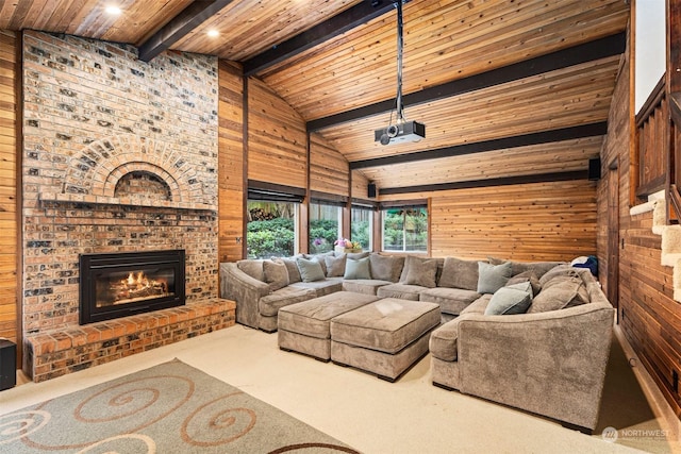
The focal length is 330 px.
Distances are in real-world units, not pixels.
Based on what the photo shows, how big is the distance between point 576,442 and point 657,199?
2.00m

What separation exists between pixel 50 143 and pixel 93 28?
122cm

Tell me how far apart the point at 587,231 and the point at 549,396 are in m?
5.60

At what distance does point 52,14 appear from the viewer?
295 cm

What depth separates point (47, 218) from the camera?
10.6ft

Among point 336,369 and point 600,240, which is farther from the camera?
point 600,240

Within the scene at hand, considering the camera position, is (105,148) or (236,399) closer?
(236,399)

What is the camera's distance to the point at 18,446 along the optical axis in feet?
6.54

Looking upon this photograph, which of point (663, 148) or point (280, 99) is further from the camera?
point (280, 99)

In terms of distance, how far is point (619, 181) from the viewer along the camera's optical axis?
420cm

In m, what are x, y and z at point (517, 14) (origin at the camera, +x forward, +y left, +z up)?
(3.71, -1.96, 2.36)

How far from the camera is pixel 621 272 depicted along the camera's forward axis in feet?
13.3

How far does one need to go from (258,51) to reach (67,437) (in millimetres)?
4702

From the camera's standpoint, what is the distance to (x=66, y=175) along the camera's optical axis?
3.34 m

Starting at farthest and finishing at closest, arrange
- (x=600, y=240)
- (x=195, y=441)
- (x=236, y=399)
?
(x=600, y=240)
(x=236, y=399)
(x=195, y=441)

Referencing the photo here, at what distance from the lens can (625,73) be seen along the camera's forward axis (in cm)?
391

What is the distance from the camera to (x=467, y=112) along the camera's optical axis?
18.5 ft

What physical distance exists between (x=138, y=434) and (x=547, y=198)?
7.52 m

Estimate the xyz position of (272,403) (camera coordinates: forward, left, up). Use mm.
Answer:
(2469, 499, -1305)

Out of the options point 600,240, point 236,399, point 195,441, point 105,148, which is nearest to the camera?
point 195,441

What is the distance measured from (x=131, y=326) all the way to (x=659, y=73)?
5.27 metres

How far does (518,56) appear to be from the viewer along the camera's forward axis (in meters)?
4.29

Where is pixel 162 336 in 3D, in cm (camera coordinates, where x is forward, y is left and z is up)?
(370, 197, -121)
